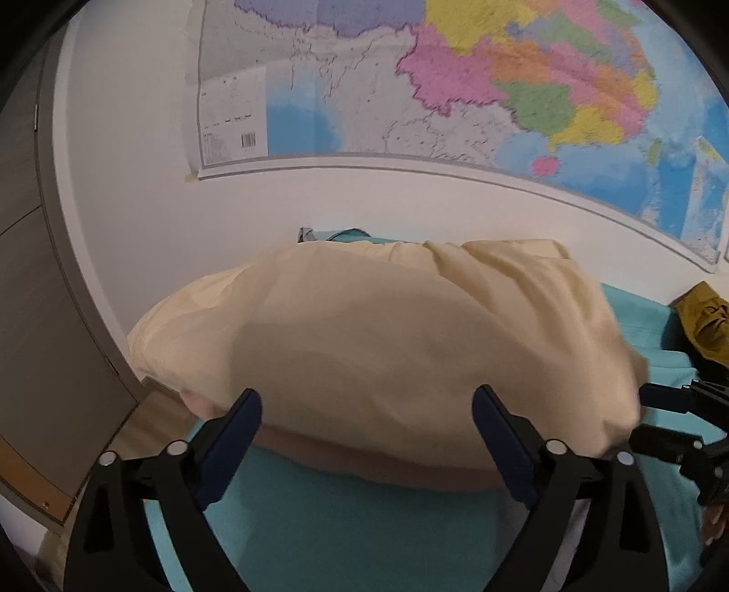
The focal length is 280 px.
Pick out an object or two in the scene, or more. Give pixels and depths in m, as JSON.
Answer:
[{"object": "teal bedsheet", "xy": [342, 523], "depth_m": 0.138}, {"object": "cream garment", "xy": [387, 350], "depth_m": 0.150}]

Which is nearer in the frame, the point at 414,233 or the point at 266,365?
the point at 266,365

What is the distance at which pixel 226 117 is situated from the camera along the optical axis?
0.30 metres

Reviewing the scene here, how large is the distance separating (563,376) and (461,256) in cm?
15.2

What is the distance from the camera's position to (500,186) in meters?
0.28

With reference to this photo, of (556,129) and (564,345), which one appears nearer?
(564,345)

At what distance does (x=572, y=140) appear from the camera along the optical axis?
21.4cm

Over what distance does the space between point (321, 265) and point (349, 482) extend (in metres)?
0.16

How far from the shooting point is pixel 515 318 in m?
0.16

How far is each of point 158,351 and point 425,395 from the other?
0.686ft

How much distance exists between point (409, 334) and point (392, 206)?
233 mm

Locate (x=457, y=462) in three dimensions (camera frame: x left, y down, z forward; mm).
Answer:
(-47, 76, 126)

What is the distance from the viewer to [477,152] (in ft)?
0.87

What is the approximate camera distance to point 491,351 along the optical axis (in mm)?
140

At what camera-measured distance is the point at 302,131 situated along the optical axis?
0.30 meters

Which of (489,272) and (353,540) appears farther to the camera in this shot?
(489,272)

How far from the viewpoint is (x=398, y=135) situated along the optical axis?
0.28 meters

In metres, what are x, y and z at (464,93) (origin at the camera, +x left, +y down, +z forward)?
(-0.111, -0.247, 0.226)
